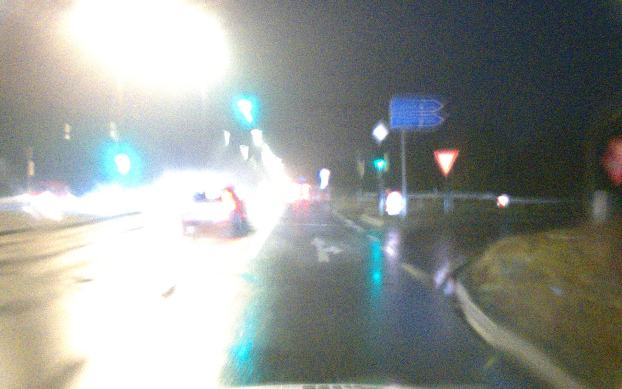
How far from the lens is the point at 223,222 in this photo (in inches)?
612

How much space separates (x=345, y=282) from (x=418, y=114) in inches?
708

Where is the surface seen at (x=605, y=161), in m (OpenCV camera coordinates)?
(10.80, -1.05, 19.51)

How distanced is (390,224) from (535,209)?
44.3 feet

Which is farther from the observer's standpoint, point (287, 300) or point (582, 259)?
point (582, 259)

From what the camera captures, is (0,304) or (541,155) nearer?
(0,304)

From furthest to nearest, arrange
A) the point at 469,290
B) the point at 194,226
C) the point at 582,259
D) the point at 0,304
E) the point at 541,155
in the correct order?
the point at 541,155 > the point at 194,226 > the point at 582,259 > the point at 469,290 > the point at 0,304

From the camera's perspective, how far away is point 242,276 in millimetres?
8473

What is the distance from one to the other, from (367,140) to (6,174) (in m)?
40.3

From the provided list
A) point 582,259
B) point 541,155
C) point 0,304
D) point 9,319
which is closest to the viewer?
point 9,319

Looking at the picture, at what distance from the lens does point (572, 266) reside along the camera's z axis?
8658mm

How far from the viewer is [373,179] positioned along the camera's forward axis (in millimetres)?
23437

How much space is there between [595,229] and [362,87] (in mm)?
15691

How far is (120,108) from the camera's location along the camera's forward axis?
26.0m

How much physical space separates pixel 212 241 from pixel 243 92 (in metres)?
14.1

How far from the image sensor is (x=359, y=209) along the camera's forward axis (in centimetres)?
2349

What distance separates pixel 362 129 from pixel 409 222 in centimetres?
709

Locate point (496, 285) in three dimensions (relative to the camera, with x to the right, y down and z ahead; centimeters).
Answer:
(257, 128, 745)

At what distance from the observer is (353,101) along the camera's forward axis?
26729 millimetres

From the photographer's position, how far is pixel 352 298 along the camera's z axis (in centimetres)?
711

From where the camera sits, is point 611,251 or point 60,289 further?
point 611,251

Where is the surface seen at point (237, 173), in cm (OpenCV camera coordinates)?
(-131, -28, 872)

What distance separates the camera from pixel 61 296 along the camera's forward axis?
23.0ft
